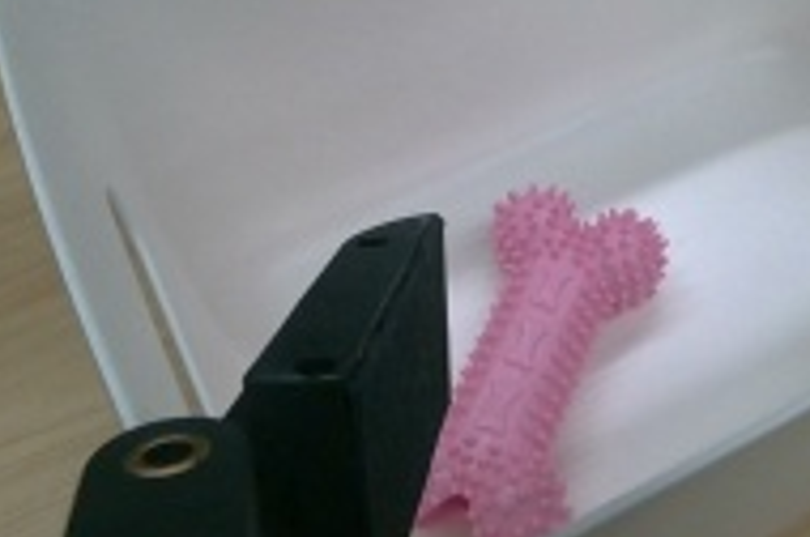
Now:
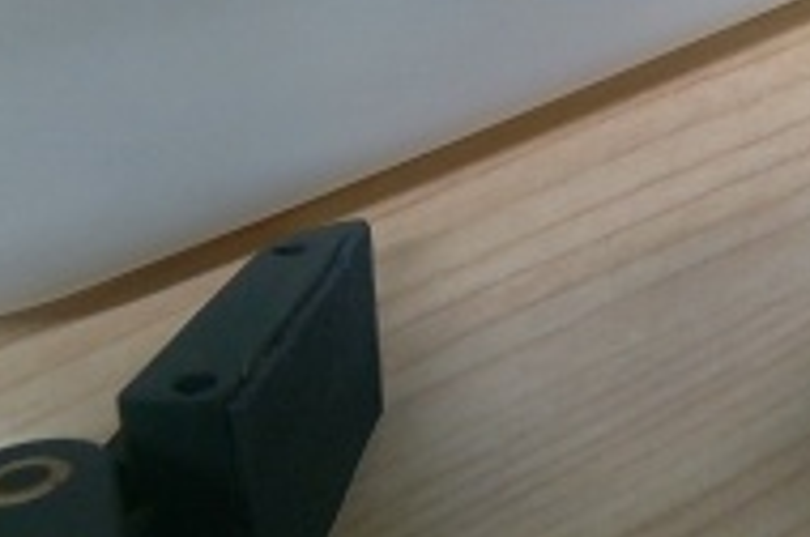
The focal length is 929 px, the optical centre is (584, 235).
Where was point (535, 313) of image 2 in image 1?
out of view
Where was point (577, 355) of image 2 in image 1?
out of view
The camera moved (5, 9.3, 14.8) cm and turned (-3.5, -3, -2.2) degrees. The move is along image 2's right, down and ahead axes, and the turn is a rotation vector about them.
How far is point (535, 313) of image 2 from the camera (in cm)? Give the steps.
Same point in image 1: out of view, so can't triangulate
Estimated depth ≈ 11.3 cm
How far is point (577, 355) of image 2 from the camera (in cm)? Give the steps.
Same point in image 1: out of view, so can't triangulate
Estimated depth ≈ 11.0 cm
